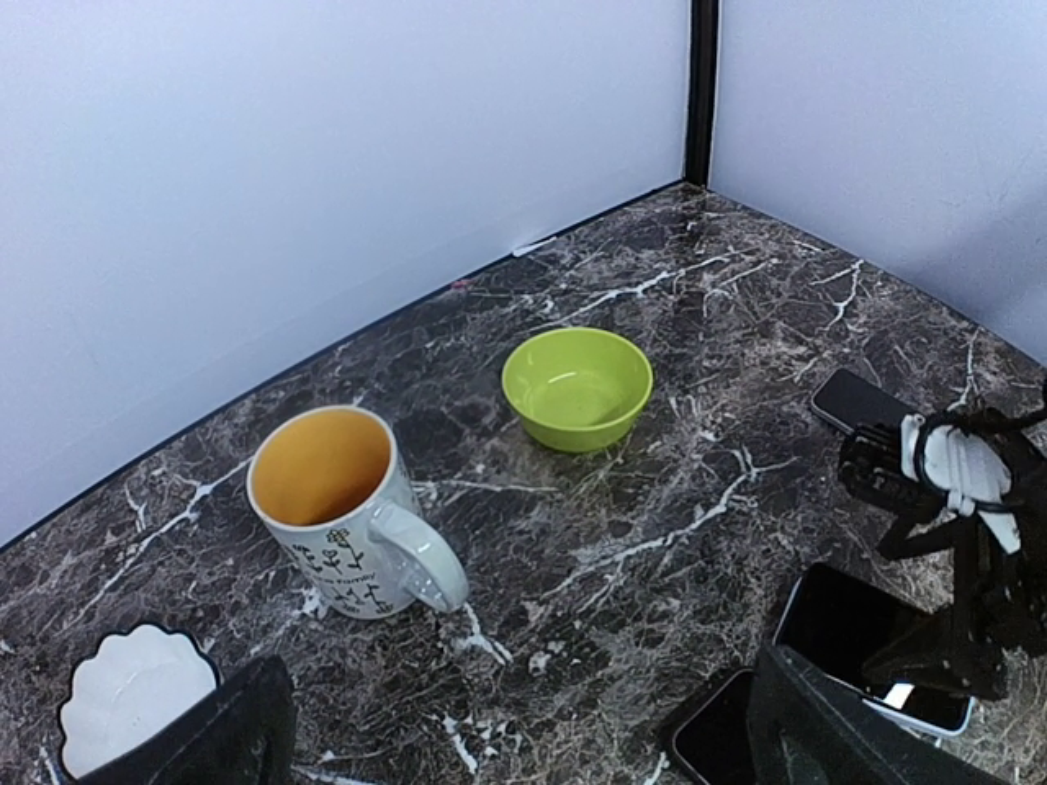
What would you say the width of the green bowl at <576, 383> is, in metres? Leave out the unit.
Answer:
0.110
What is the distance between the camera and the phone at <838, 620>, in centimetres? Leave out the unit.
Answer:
29.0
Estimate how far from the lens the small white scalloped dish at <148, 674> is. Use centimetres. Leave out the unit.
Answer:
30.1
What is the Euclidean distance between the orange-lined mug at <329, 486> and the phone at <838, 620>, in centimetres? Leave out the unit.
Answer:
33.4
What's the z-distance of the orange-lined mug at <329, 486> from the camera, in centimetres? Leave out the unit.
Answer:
34.3
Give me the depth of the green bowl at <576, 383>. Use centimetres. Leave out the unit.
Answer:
46.6
